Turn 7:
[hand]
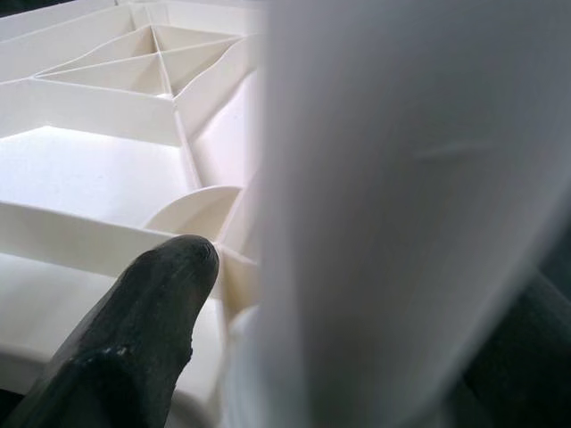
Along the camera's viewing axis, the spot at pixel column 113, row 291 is 0.07 meters out.
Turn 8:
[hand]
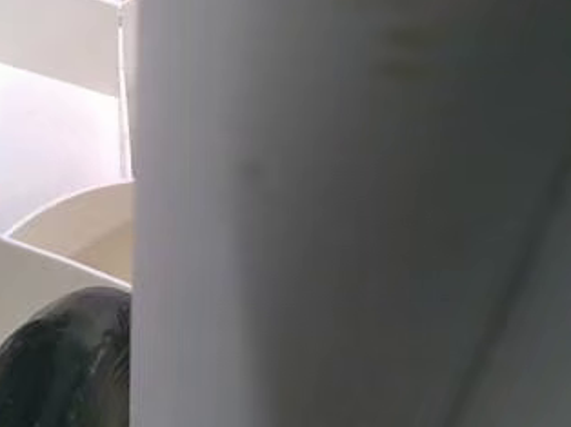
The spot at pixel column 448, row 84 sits 0.05 meters from the camera.
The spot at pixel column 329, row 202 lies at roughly 0.05 meters from the camera.
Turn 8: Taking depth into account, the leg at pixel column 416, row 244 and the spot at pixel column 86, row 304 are 0.04 meters apart.
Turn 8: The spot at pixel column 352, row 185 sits 0.05 meters from the camera.
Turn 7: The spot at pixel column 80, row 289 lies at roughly 0.14 meters from the camera.
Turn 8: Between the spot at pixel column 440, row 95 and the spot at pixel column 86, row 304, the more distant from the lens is the spot at pixel column 86, row 304.
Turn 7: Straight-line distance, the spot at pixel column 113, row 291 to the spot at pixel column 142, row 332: 0.01 meters.
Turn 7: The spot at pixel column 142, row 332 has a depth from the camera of 0.06 meters.
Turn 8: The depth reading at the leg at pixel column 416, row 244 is 0.05 meters.
